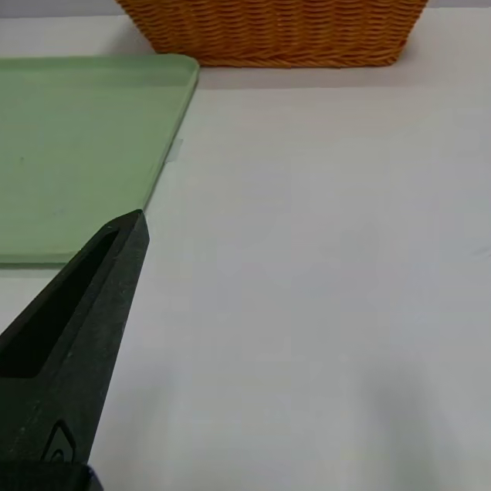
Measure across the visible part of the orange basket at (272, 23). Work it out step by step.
True span ≈ 24.3 cm
Edge pixels: (130, 16), (419, 16)
Span in pixels = 419 − 130 = 289 px
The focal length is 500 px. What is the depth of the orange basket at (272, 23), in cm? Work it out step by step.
Depth = focal length × true span ÷ span in pixels = 500 × 24.3 ÷ 289 = 42.0 cm
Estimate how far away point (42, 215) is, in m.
0.304
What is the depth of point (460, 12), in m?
0.569
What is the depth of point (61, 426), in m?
0.080
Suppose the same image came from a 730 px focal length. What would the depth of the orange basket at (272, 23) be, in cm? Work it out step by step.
Depth = focal length × true span ÷ span in pixels = 730 × 24.3 ÷ 289 = 61.4 cm
